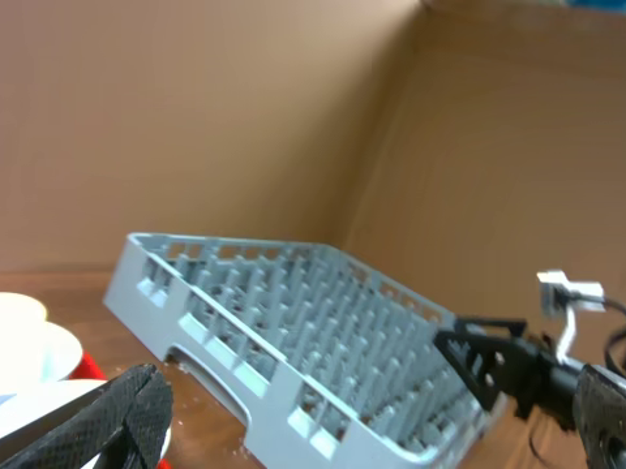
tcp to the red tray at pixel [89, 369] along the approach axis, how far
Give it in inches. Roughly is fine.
approximately 10 inches
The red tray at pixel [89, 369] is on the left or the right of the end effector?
left
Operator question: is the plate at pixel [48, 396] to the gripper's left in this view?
yes
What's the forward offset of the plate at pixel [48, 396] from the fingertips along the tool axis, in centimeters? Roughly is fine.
approximately 17 centimeters
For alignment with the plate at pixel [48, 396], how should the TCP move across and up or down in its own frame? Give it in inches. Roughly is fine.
left: 10 inches, then down: 7 inches
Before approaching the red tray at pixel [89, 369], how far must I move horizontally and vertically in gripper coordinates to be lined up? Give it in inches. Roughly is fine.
left: 11 inches, then down: 9 inches
